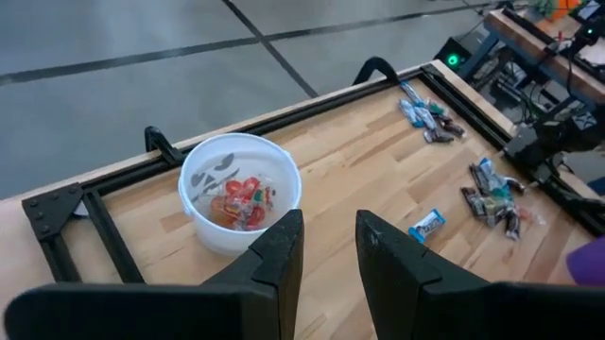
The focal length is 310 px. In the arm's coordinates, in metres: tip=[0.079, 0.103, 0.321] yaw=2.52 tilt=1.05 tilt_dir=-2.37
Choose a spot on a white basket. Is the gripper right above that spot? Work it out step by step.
White basket: at (259, 157)
Spot straight below the gripper: below the image
Gap right in the image ≈ -0.001 m
Gap up in the image ≈ 0.239 m
Image right, in the arm's axes = (cos(yaw), sin(yaw)) = (cos(2.52), sin(2.52)) = (-0.813, 0.582)
Image up, in the arm's axes = (-sin(yaw), cos(yaw)) = (-0.582, -0.813)
Move = gap right × image right + gap up × image up = -0.001 × (-0.813, 0.582) + 0.239 × (-0.582, -0.813) = (-0.138, -0.195) m
Goal = tip + move = (0.079, 0.103) + (-0.138, -0.195) = (-0.059, -0.092) m
Distance to move = √((-0.138)² + (-0.195)²) = 0.239 m
Lined up (within 0.02 m)? 0.239 ≥ 0.02, so no
